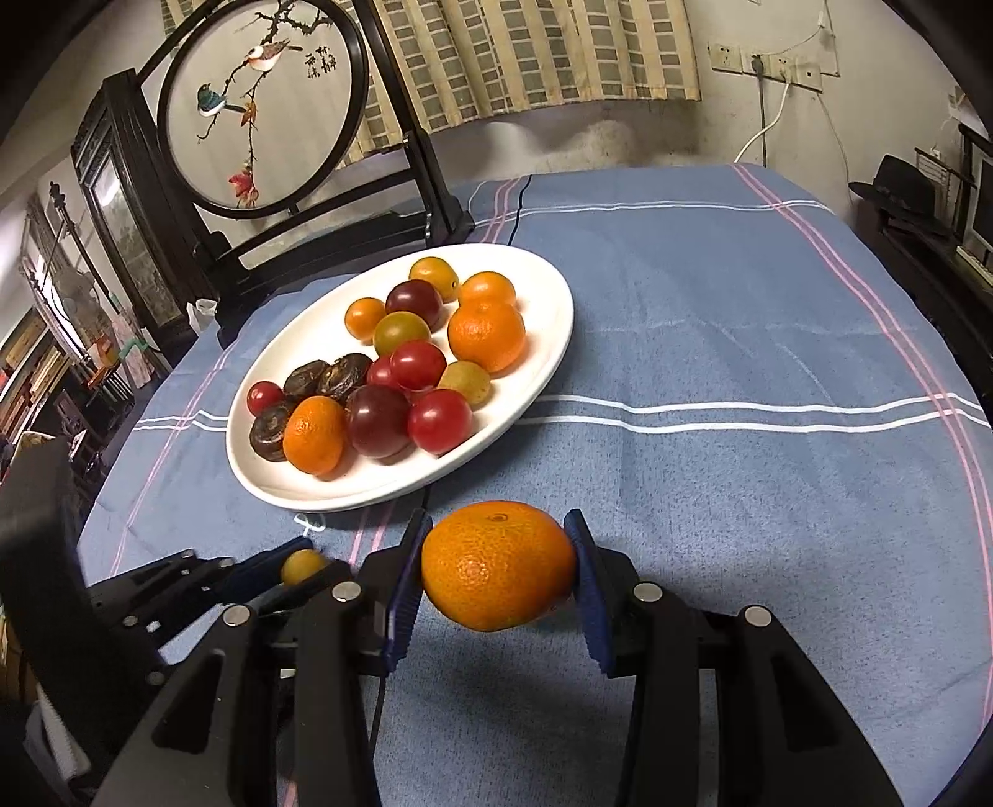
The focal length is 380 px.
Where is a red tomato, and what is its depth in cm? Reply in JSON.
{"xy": [439, 421], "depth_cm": 17.6}
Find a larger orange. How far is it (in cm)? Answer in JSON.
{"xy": [498, 564], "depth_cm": 8.8}
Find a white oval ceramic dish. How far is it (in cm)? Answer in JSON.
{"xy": [318, 334], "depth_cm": 30.8}
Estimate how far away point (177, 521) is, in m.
0.226
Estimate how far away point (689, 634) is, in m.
0.061
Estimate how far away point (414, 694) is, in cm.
12.6
